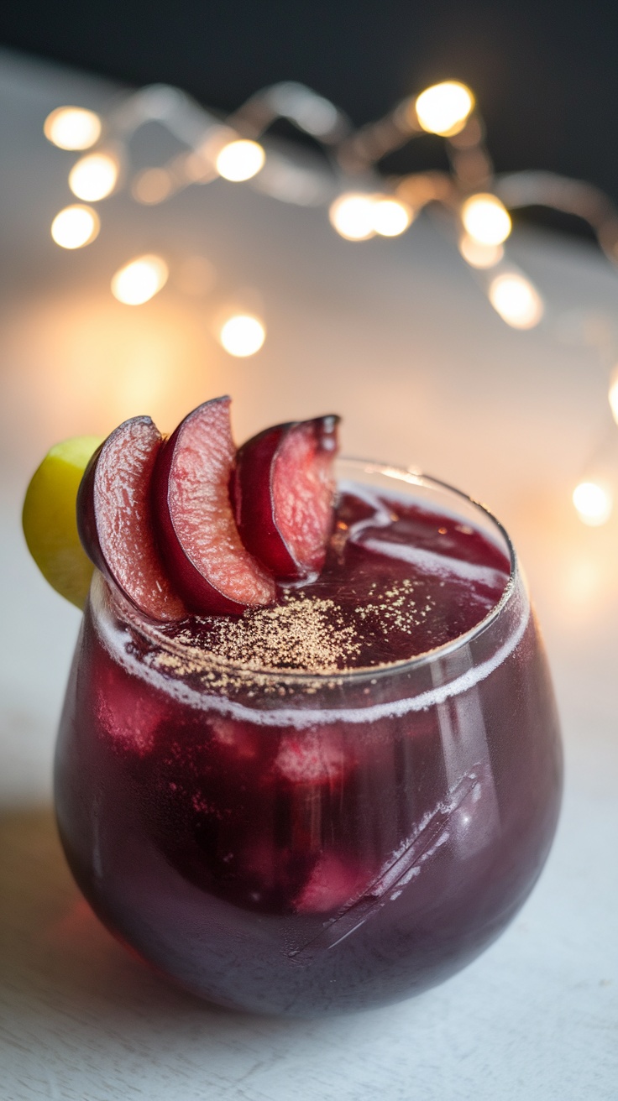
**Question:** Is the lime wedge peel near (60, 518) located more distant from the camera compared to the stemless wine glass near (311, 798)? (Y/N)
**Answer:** Y

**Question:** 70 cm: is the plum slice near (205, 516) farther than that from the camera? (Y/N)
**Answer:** N

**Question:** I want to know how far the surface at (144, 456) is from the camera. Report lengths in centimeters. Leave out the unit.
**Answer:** 33.6

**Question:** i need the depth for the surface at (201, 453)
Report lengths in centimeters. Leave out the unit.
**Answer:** 34.4

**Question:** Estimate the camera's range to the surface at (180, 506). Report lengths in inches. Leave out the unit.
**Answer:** 13.1

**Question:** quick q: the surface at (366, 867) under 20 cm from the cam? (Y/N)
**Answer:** N

